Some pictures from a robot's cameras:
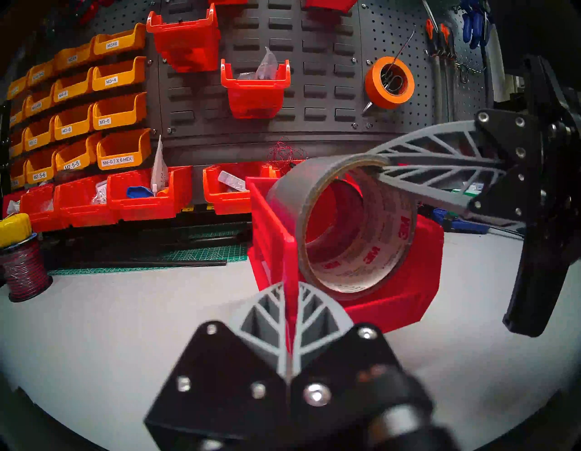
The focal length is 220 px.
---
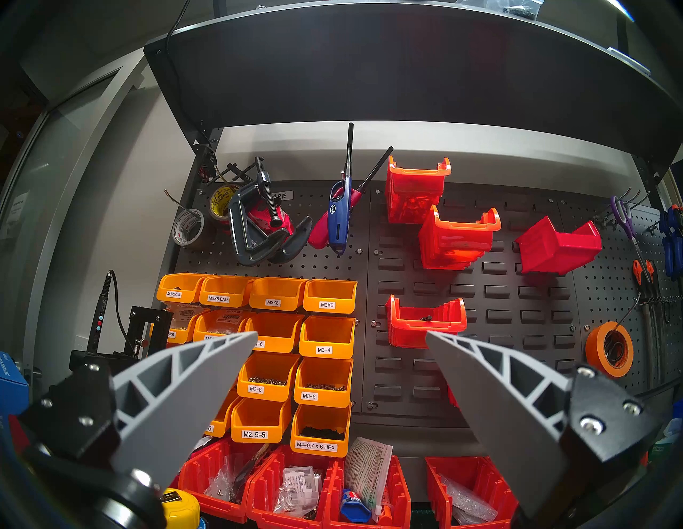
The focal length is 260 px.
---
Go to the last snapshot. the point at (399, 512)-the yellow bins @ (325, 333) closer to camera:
the point at (399, 512)
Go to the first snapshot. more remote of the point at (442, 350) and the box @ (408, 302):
the point at (442, 350)
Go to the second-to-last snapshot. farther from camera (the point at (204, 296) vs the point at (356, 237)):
the point at (204, 296)
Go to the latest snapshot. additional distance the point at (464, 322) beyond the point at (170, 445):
28 centimeters
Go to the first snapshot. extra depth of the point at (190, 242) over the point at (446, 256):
7 centimeters
